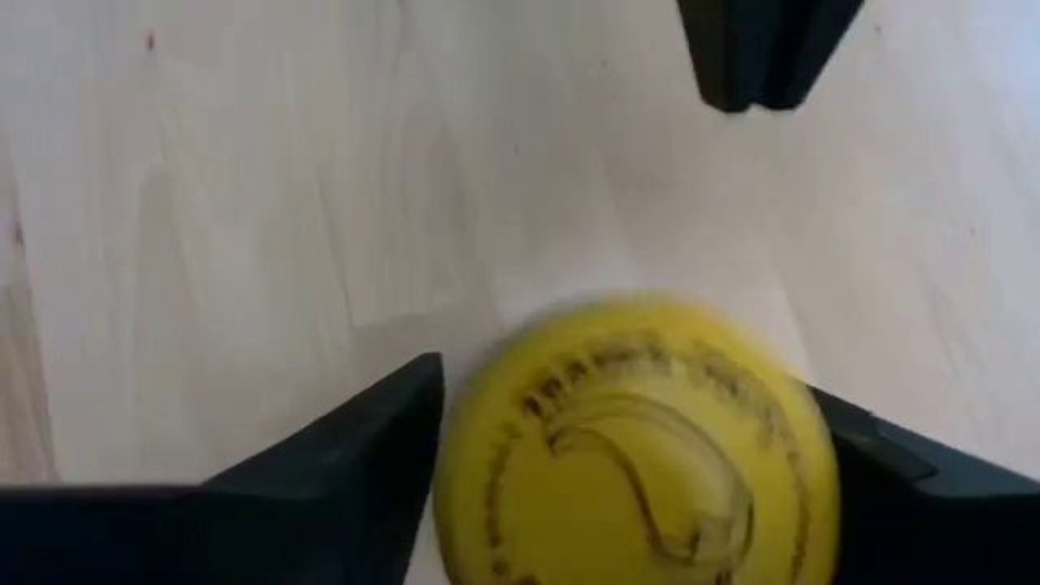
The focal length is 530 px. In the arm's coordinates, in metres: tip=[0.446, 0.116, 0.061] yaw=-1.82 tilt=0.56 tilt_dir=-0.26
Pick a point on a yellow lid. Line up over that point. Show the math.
Yellow lid: at (637, 470)
Where the gripper would land: (565, 383)
Error right in the image ≈ 0.002 m
Error up in the image ≈ -0.011 m
Image right, in the arm's axes = (cos(yaw), sin(yaw)) = (cos(-1.82), sin(-1.82)) = (-0.247, -0.969)
Image up, in the arm's axes = (-sin(yaw), cos(yaw)) = (0.969, -0.247)
Move = error right × image right + error up × image up = 0.002 × (-0.247, -0.969) + (-0.011) × (0.969, -0.247) = (-0.011, 0.001) m
New position = tip + move = (0.446, 0.116) + (-0.011, 0.001) = (0.435, 0.117) m
Length of the move = √((-0.011)² + 0.001²) = 0.011 m
Lined up before the move (within 0.02 m)? 0.011 < 0.02, so yes
